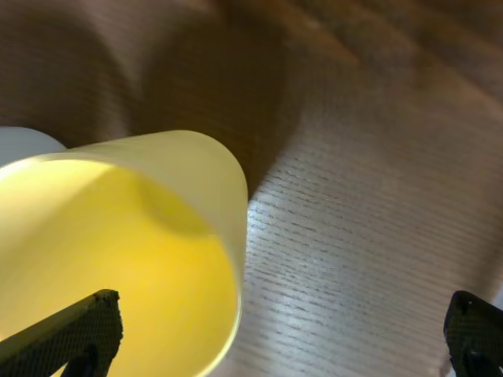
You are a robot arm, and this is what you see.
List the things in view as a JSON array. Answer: ["yellow cup", "pale rounded object", "wooden surface", "black gripper fingers"]
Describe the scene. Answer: A yellow cup with its open end in view is at the left, over a brown wooden surface. Part of a pale rounded object shows behind it at the left edge. Black gripper fingers reach in from the lower left and lower right corners.
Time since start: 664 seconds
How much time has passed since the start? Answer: 664 seconds have passed since the start.
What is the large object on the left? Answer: a yellow cup
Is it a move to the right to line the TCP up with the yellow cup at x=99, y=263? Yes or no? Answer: no
